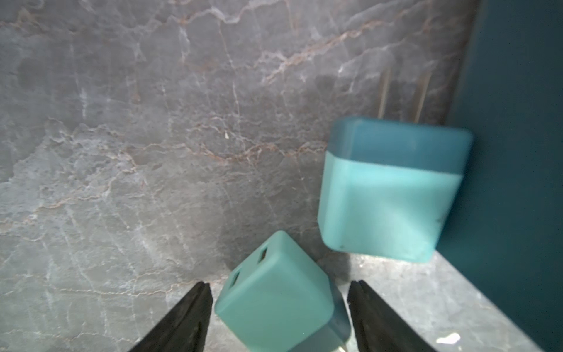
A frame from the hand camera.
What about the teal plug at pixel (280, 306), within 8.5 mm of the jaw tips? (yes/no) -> No
